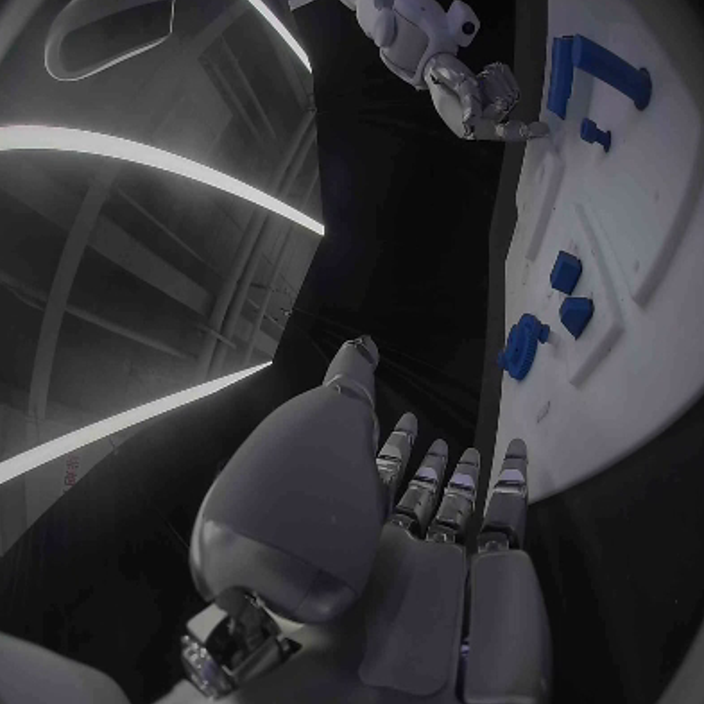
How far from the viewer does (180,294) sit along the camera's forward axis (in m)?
1.973

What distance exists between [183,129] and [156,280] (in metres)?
1.263

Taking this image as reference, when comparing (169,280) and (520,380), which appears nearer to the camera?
(520,380)

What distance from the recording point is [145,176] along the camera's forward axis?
1.515 metres

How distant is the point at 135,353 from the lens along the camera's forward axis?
1.788 metres

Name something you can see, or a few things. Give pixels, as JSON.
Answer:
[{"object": "board", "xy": [654, 301]}]

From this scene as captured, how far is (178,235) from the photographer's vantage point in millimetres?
1942

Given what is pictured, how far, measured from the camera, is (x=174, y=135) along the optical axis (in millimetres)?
1639

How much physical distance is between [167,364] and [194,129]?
1.995m

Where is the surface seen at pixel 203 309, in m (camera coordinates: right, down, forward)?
(-1.514, -0.377, 2.210)

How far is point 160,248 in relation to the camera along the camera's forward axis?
180.7cm

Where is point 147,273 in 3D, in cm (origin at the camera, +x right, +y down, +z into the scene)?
(-178.1, -59.8, 165.7)

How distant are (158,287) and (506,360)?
250.5cm

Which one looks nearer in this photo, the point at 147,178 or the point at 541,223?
the point at 541,223

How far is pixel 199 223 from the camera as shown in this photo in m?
2.117

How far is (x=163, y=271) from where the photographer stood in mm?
1788

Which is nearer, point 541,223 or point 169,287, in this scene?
point 541,223

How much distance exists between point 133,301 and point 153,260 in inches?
14.00
